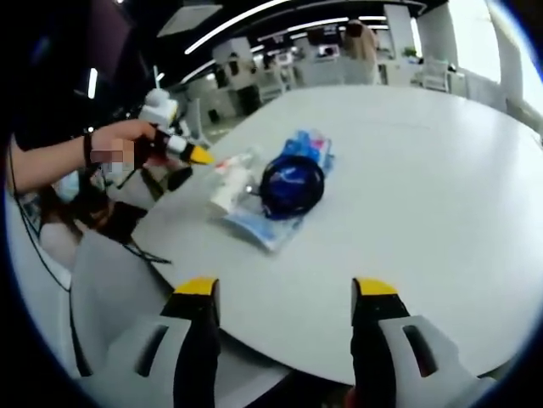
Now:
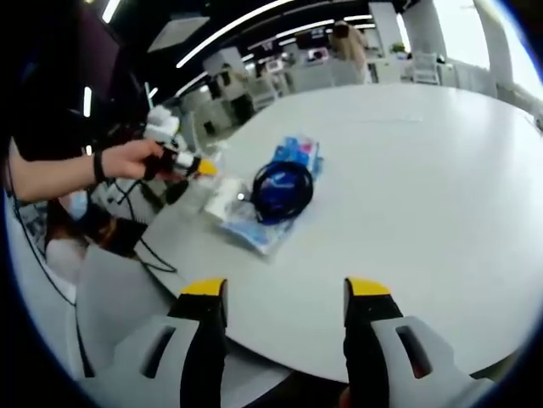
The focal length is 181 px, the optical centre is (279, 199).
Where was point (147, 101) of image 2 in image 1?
[154, 86]
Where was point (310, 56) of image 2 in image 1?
[321, 52]
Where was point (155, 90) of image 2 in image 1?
[162, 75]
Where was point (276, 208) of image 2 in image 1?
[284, 203]
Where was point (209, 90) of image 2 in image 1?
[215, 78]
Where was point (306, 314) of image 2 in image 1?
[312, 314]
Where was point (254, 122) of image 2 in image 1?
[261, 113]
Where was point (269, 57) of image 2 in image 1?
[279, 50]
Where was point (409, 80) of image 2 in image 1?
[418, 85]
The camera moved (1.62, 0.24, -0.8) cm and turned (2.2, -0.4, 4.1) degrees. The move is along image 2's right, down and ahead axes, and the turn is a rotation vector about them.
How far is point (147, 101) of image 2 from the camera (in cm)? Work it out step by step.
Match in image 1: (154, 86)
Lens distortion: too large to triangulate
Depth by eye ≈ 40.9 cm
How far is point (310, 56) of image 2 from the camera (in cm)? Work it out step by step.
Match in image 1: (321, 52)
Lens distortion: too large to triangulate
Depth by eye ≈ 238.4 cm
